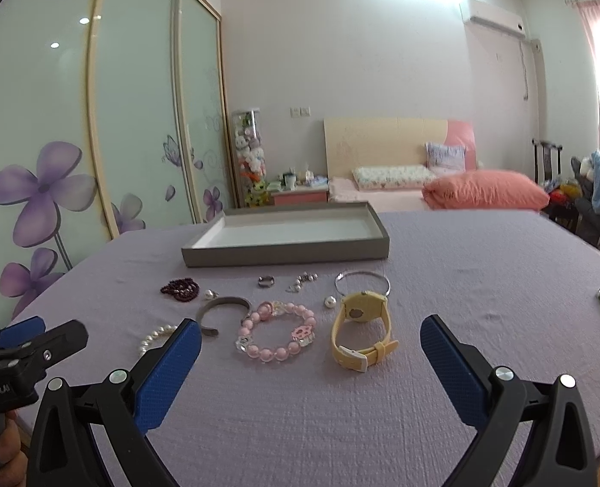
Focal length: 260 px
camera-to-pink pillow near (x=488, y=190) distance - 109.7 centimetres
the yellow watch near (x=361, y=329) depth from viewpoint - 24.1 centimetres
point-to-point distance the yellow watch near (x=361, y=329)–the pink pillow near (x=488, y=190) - 130.2 centimetres
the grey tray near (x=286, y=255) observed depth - 37.9 centimetres
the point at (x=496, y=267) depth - 30.1 centimetres
